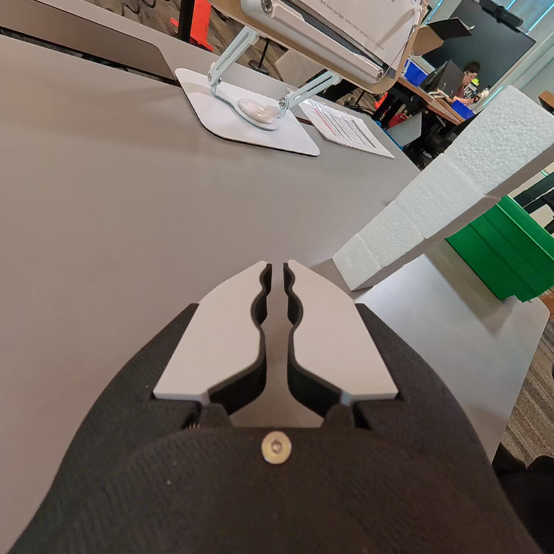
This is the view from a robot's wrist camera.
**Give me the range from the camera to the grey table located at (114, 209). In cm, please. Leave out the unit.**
20.5

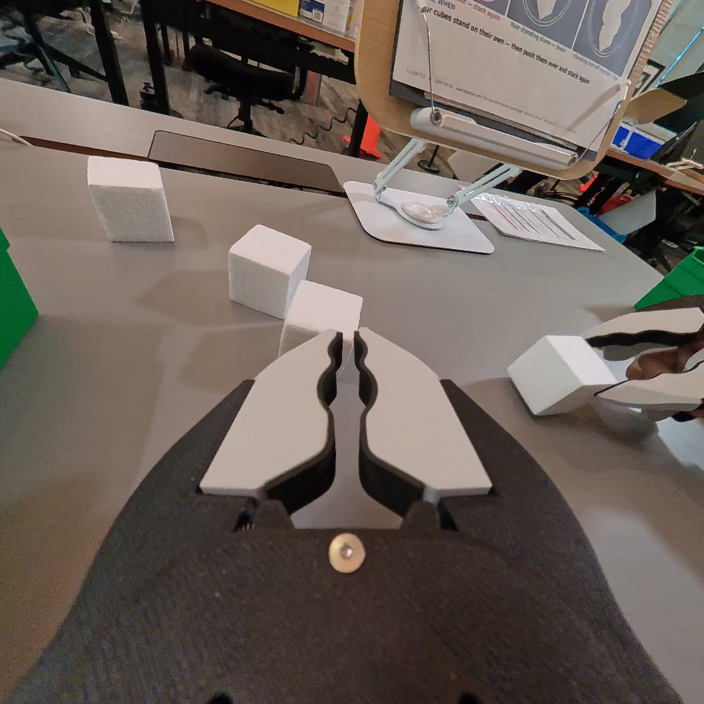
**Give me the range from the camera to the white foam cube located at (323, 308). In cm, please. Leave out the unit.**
20.7

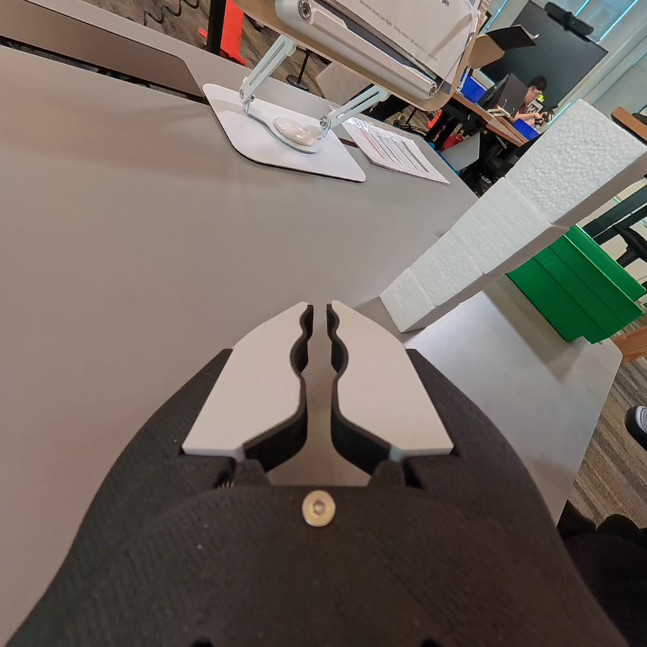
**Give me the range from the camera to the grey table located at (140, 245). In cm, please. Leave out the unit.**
20.0

